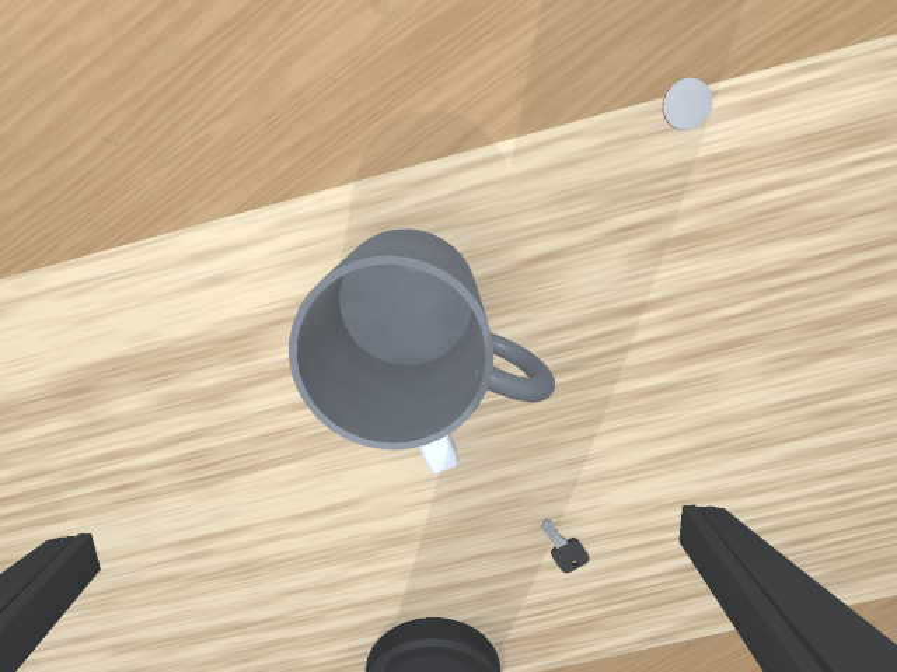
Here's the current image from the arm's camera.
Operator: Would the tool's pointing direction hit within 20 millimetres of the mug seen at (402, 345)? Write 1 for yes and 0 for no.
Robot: 0
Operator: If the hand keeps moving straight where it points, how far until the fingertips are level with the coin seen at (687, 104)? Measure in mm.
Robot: Approx. 212 millimetres.
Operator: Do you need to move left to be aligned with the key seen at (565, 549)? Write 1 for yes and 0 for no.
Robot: 0
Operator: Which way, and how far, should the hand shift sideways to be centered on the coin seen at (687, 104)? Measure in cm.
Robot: Right: 13.1 centimetres.
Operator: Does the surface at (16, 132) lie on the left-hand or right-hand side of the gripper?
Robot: Left.
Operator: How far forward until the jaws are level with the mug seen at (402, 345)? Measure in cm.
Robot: Approx. 21.1 centimetres.
